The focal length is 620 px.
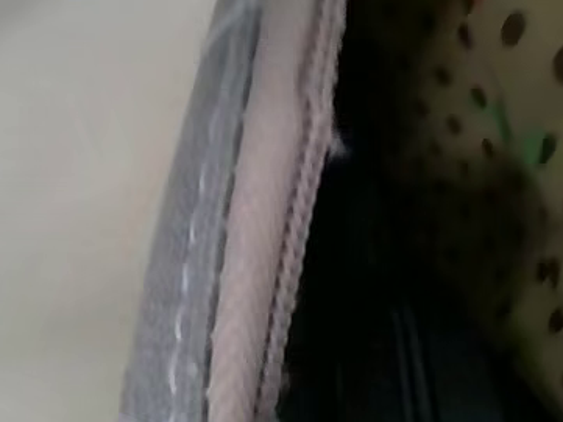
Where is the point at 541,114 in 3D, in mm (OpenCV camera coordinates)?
(28, -11, 64)

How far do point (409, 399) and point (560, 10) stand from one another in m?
0.04

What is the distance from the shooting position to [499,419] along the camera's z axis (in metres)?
0.06

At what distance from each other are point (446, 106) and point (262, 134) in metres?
0.04

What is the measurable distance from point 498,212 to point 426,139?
2.0 centimetres

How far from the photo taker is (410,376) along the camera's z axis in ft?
0.21

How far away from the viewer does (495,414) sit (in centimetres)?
5.9

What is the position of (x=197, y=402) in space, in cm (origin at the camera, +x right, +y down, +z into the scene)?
(-0.7, 1.7, 5.5)

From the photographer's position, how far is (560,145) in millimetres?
61

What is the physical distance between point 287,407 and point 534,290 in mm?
31

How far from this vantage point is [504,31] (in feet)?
0.22

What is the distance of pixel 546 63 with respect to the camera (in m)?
0.06

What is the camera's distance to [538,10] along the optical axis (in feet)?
0.20

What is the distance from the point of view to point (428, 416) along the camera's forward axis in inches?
2.34

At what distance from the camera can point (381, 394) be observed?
0.203ft

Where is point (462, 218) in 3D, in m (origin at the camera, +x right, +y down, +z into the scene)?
(0.026, 0.001, 0.085)

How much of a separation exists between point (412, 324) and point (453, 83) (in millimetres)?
34

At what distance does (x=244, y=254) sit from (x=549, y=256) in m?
0.03
